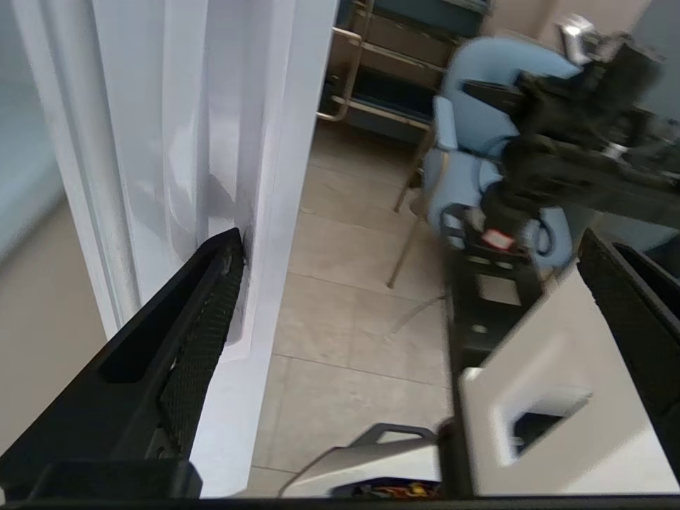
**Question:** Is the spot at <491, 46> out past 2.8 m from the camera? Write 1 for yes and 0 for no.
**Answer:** 0

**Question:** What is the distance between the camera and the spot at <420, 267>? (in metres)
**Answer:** 1.87

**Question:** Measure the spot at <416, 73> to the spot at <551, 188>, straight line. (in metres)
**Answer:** 1.72

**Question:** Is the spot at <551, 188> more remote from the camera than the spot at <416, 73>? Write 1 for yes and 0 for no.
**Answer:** 0

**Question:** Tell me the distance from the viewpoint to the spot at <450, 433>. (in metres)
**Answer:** 0.54

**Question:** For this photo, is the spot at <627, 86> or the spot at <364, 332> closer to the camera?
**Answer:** spot at <627, 86>

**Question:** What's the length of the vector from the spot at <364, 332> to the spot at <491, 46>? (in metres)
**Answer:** 1.03

